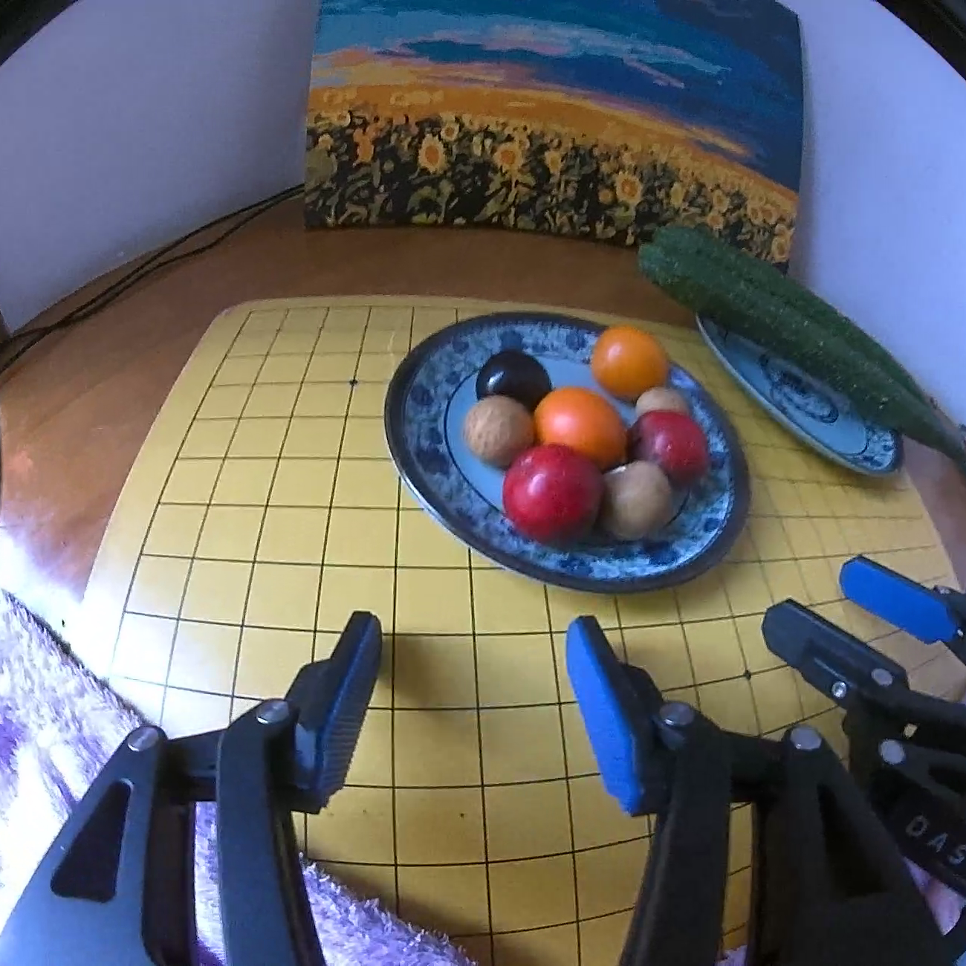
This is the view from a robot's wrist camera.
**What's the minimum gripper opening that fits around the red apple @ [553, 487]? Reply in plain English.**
Around 2.9cm across.

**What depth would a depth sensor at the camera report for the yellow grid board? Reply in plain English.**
Estimated at 14.5cm.

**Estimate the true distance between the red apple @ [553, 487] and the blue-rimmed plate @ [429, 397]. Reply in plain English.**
Roughly 7.5cm in a straight line.

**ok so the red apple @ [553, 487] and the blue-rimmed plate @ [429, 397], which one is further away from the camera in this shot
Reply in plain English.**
The blue-rimmed plate lies farther out.

